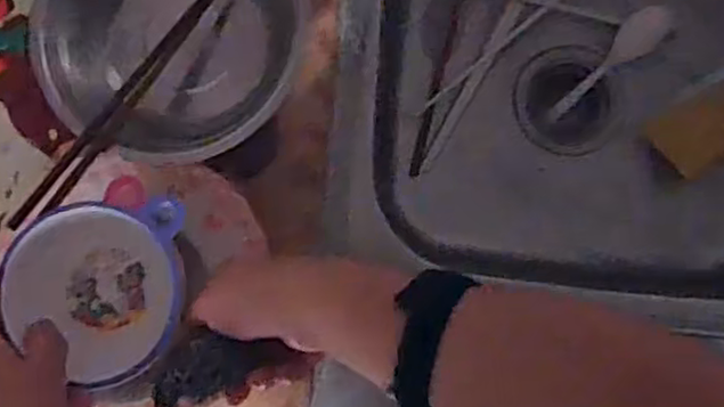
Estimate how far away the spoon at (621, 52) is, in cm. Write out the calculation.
Edges: (666, 7), (552, 122)
Physical span across the view ≈ 16.2 cm
Span in pixels = √((666 - 552)² + (122 - 7)²) = 162 px
Focal length ≈ 790 px
Depth = focal length × physical span / span in pixels = 790 × 16.2 / 162 = 79.0 cm
